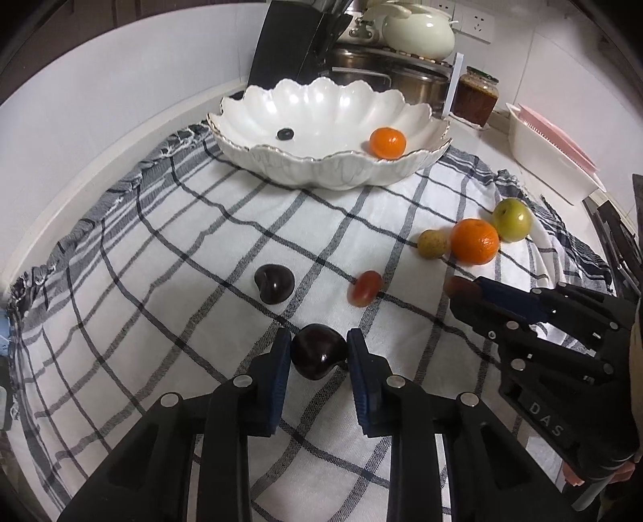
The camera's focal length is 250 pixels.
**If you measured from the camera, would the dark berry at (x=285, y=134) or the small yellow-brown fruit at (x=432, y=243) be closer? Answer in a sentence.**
Comparing how far the dark berry at (x=285, y=134) and the small yellow-brown fruit at (x=432, y=243) are from the camera, the nearer is the small yellow-brown fruit.

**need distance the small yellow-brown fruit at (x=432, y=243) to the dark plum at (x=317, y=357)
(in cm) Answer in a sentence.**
The distance separating the small yellow-brown fruit at (x=432, y=243) and the dark plum at (x=317, y=357) is roughly 13.7 cm.

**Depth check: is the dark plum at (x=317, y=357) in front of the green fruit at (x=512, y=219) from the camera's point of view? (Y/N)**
Y

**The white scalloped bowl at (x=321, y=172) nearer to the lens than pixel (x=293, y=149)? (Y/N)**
Y

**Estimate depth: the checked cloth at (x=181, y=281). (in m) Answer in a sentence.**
The checked cloth at (x=181, y=281) has a depth from the camera of 0.182 m.

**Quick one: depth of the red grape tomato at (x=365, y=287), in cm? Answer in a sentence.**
The depth of the red grape tomato at (x=365, y=287) is 17.0 cm.

